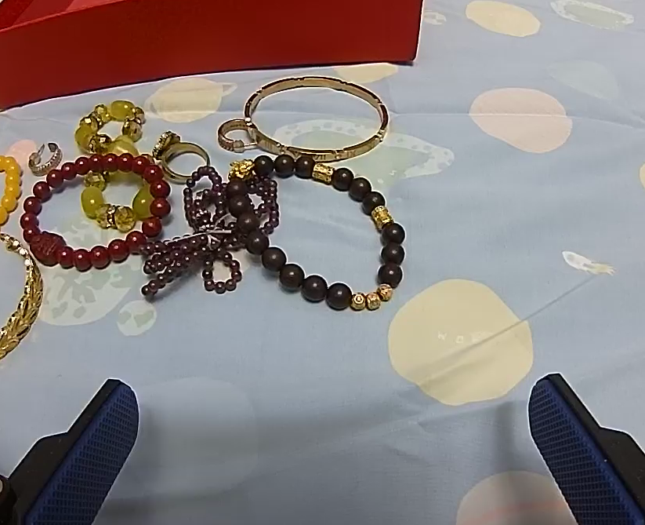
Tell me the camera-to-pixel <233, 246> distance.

16.3 centimeters.

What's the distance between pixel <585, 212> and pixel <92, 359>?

18.7 centimeters.

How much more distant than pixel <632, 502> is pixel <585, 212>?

10.8 centimeters.

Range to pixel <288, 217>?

17.4 centimeters.

